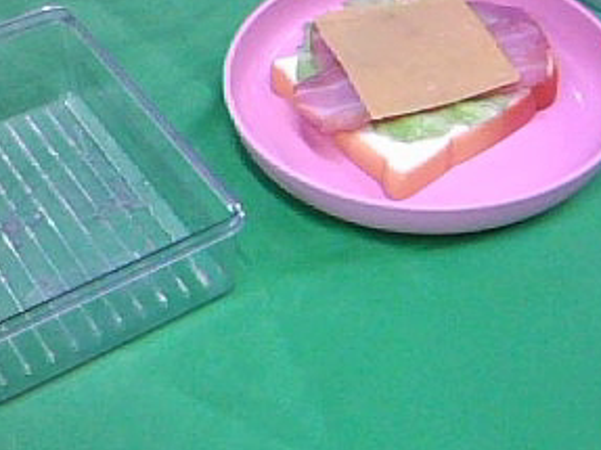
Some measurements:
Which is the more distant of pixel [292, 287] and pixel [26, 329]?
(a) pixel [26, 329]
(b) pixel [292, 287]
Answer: b
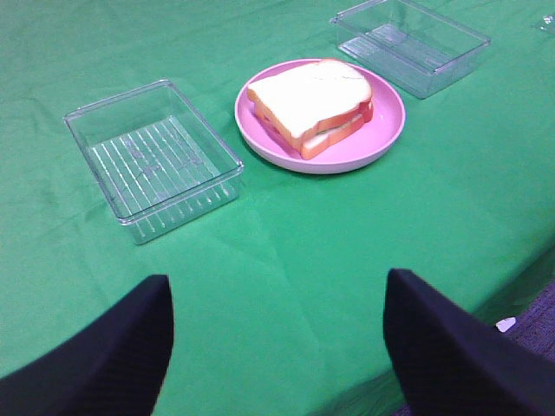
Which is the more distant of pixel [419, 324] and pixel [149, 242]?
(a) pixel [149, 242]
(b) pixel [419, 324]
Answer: a
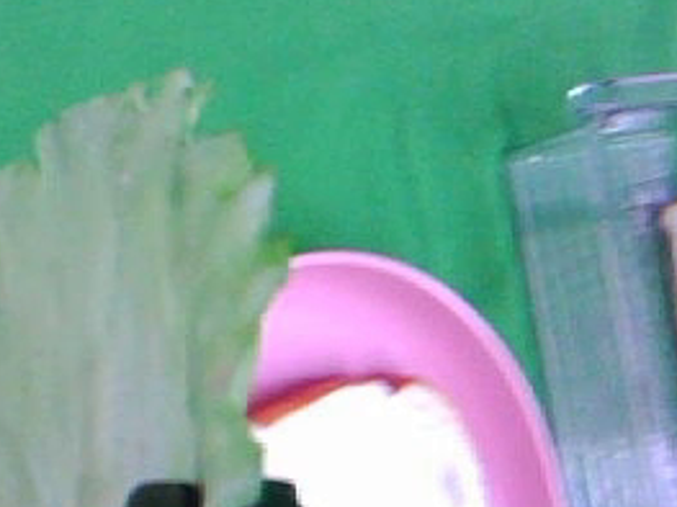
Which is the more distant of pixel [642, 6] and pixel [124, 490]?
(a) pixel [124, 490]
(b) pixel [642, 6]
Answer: b
